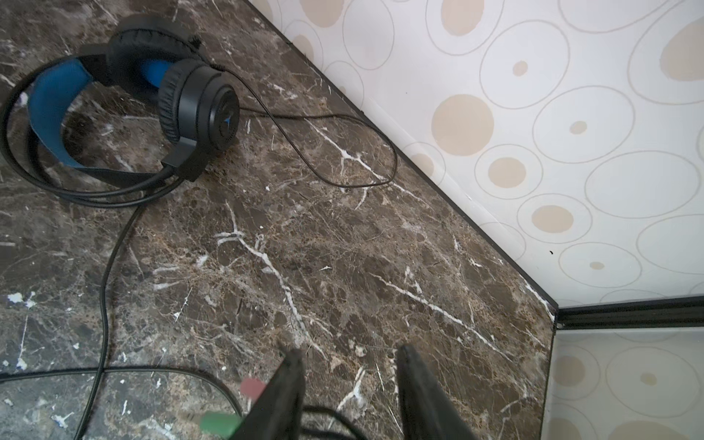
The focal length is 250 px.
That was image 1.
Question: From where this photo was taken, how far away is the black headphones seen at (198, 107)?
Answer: 10.5 inches

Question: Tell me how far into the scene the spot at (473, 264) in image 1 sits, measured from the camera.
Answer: 17.8 inches

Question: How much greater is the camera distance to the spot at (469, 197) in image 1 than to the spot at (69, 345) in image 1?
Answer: 10.9 inches

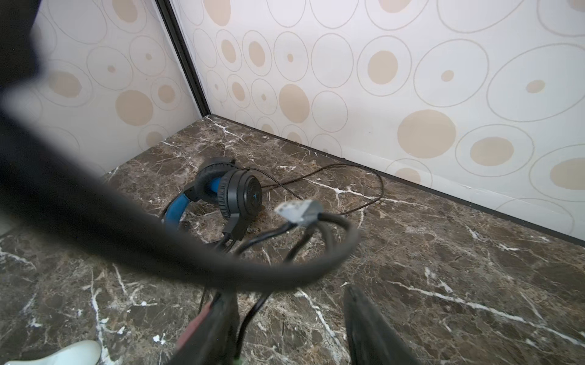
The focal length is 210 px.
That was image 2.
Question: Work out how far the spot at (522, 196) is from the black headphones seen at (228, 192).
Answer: 21.7 inches

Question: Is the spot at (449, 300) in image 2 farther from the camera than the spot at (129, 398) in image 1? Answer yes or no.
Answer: yes

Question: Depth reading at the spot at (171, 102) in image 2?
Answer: 29.4 inches

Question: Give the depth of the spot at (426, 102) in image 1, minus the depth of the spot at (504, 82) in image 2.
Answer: 5.0 inches

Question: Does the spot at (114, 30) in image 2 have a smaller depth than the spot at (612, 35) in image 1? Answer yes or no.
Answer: no

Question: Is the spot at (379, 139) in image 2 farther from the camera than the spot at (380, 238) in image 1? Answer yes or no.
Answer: yes

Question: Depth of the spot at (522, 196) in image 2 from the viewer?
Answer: 15.2 inches

